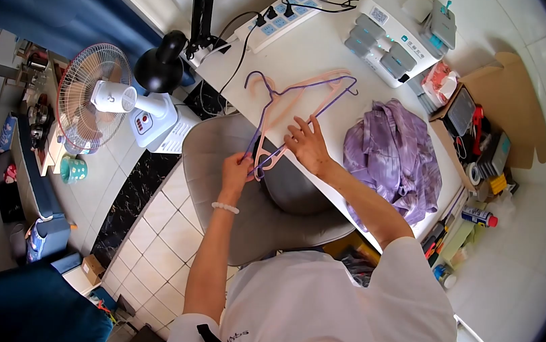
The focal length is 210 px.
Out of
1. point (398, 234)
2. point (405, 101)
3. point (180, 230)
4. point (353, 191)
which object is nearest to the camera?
point (398, 234)

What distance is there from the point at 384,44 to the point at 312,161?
1.135ft

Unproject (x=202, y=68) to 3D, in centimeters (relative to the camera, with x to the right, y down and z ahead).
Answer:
(-21.0, -30.6, 53.9)

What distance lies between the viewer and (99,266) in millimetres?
1357

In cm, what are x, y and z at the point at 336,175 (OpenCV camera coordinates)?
(13.4, 0.9, 42.6)

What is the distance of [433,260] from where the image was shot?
1.649ft

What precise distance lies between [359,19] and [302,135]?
315 millimetres

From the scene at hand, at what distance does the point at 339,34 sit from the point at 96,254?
8.230ft

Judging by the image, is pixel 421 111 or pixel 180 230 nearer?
pixel 421 111

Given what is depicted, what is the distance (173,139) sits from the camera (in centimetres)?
100.6

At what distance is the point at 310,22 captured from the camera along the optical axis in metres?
0.497

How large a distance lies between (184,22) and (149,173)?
116.6cm

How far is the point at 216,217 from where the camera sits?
15.22 inches

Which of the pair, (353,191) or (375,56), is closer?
(353,191)

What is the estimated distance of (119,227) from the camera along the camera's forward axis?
4.413 feet

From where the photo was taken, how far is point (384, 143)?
0.434 m

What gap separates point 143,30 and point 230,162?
72.7 centimetres

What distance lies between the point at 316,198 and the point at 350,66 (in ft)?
1.806

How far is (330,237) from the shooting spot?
2.280ft

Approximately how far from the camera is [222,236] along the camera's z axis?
0.375 m

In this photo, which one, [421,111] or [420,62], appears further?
[421,111]

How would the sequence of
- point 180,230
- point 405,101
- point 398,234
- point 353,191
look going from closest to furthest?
1. point 398,234
2. point 353,191
3. point 405,101
4. point 180,230

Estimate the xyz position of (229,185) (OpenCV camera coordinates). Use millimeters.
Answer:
(-92, 32, 430)
